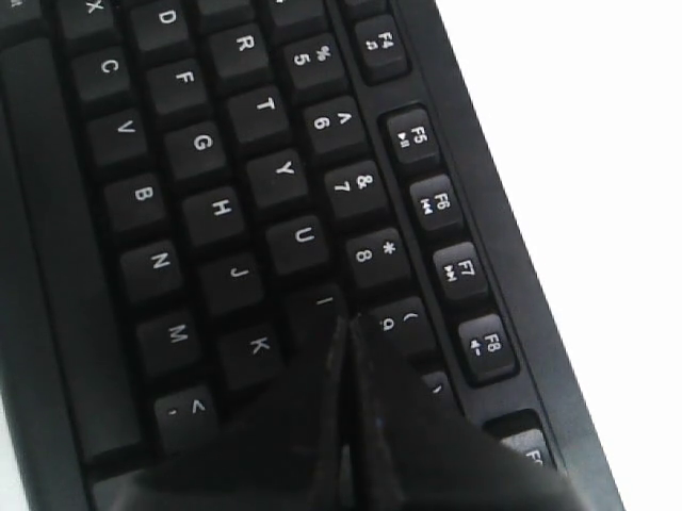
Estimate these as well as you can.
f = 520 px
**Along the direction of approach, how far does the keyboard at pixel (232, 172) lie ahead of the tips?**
About 0.040 metres, forward only.

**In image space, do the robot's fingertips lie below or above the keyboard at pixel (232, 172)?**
The robot's fingertips appear below the keyboard at pixel (232, 172) in the photo.

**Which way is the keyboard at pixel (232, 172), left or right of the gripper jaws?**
Looks like left.

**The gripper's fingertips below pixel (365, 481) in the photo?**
No.

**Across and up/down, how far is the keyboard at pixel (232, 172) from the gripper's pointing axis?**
It's 0.030 metres left and 0.039 metres up.

